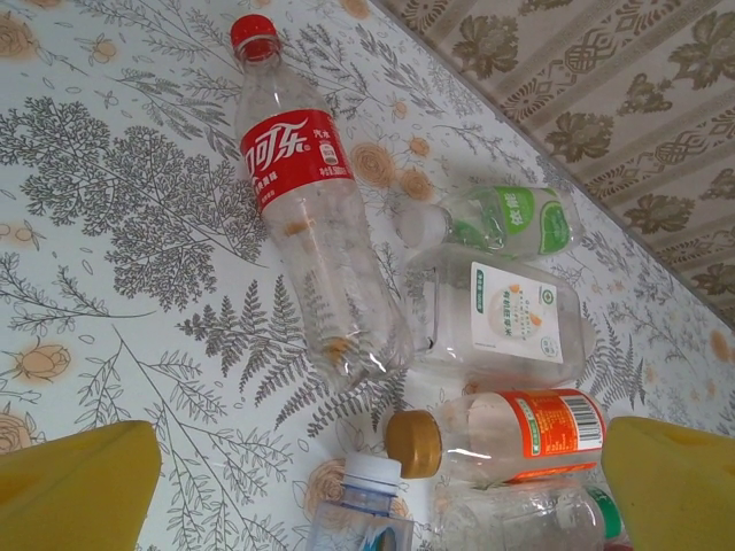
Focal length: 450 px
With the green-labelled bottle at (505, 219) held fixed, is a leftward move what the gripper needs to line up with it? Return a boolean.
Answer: false
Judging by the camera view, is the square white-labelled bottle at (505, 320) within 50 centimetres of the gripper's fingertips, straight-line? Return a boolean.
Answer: true
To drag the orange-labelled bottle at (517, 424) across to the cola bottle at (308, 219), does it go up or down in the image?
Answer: up
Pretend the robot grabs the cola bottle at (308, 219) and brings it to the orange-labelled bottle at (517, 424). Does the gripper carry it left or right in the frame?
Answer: right
